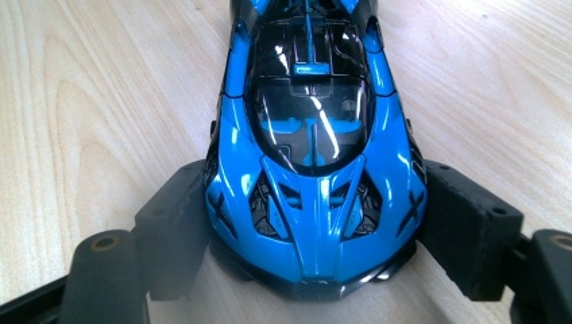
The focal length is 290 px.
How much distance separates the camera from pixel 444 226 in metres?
0.07

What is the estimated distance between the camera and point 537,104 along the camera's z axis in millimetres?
130

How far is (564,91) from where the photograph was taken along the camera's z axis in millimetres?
134

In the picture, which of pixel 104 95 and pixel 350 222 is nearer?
pixel 350 222

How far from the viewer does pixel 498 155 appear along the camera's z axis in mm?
117

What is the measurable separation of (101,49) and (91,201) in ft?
0.29

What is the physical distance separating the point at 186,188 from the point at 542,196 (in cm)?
12.5

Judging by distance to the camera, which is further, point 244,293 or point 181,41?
point 181,41

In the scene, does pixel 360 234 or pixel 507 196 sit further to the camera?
pixel 507 196

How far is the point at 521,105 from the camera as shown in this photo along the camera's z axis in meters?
0.13

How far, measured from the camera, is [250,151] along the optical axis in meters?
0.09

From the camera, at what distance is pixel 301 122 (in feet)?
0.30

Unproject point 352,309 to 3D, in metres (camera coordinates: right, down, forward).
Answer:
(0.021, 0.046, 0.090)

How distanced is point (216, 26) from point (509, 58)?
153 millimetres

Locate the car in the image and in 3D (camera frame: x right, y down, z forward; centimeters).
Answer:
[313, 162], at (0.8, 0.0, 8.8)

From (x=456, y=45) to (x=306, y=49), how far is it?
108 millimetres

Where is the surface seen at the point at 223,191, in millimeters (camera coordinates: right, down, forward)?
(-16, 8, 77)

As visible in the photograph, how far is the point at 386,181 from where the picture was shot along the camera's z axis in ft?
0.28
